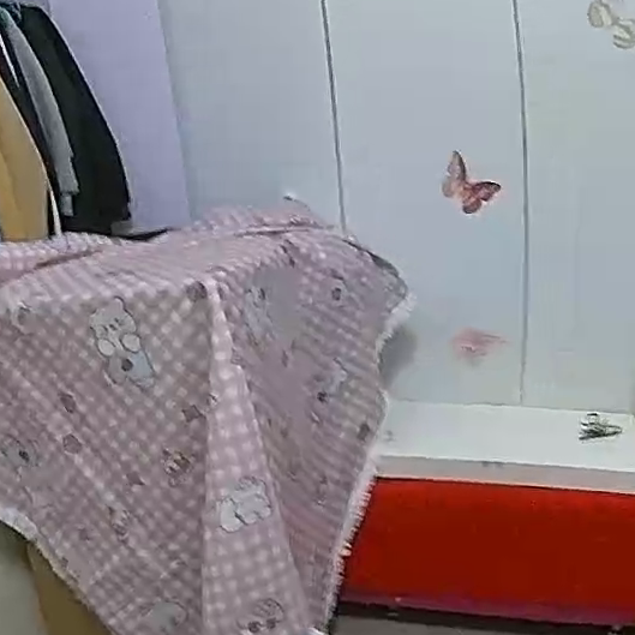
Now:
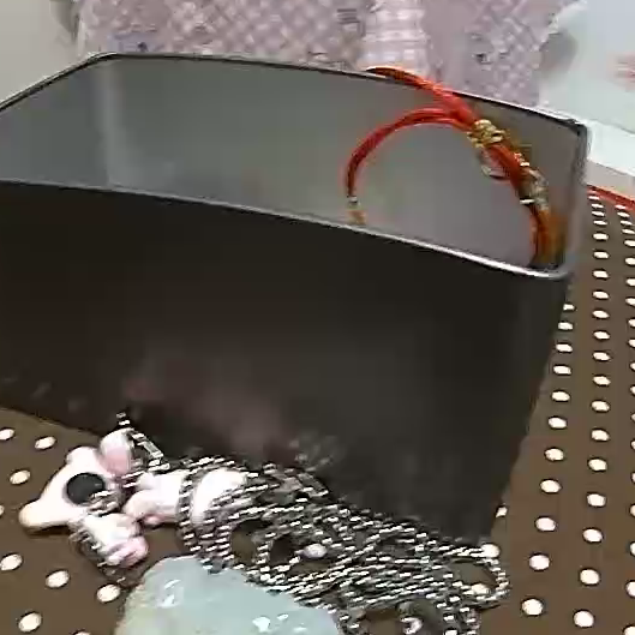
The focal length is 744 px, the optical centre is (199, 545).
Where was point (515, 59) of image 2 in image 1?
[355, 384]
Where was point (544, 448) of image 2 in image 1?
out of view
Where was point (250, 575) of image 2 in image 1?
out of view
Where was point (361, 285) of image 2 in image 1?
out of view
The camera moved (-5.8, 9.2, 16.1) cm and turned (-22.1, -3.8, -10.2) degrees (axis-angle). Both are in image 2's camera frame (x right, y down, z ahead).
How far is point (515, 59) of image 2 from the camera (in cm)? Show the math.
Same point in image 1: (355, 384)
Lens distortion: too large to triangulate
Estimated depth ≈ 95.0 cm
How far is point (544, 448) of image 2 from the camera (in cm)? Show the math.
Same point in image 1: out of view, so can't triangulate
Estimated depth ≈ 17.0 cm
